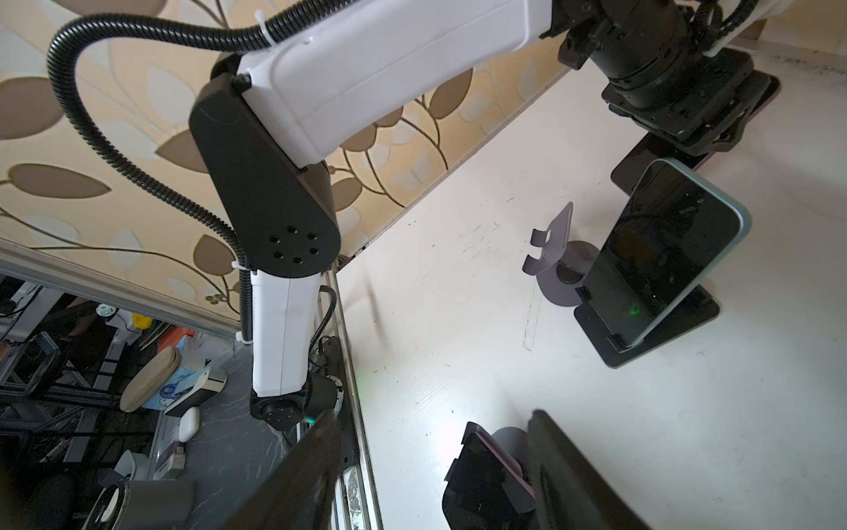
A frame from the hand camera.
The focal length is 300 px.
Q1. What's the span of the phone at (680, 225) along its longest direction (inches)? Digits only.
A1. 5.5

